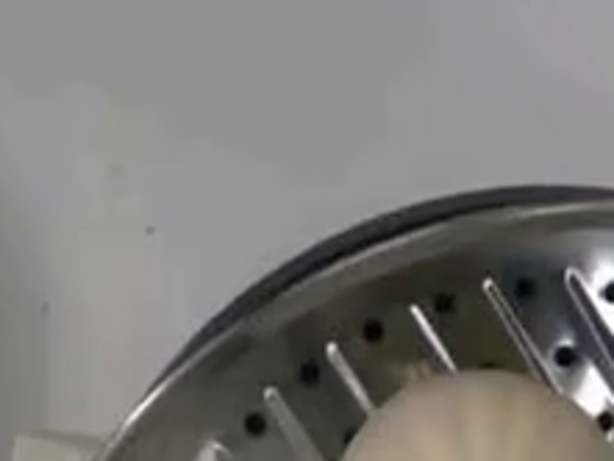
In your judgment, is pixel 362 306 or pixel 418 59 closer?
pixel 362 306

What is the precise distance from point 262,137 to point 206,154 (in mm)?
26

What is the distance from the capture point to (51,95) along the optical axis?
16.86 inches

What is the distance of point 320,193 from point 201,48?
8.0 cm

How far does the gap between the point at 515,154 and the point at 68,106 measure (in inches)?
7.79

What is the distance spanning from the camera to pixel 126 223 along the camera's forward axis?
1.408 feet

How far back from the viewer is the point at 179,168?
1.399 feet

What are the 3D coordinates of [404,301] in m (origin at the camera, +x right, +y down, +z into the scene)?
(0.030, 0.021, 0.276)

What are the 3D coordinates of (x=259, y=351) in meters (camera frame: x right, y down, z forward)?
(-0.013, 0.037, 0.279)

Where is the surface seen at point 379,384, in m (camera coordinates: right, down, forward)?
(0.023, 0.047, 0.279)

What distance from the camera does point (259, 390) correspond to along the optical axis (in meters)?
0.280

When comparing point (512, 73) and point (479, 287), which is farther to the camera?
point (512, 73)

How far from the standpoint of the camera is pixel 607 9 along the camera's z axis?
407 mm

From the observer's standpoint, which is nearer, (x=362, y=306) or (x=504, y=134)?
(x=362, y=306)

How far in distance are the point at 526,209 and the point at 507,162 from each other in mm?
214

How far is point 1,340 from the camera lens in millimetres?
436

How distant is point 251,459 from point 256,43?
20.5 cm

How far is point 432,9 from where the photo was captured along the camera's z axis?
414 millimetres

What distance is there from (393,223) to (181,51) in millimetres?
229

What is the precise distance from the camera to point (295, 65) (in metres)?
0.420

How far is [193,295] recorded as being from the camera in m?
0.429
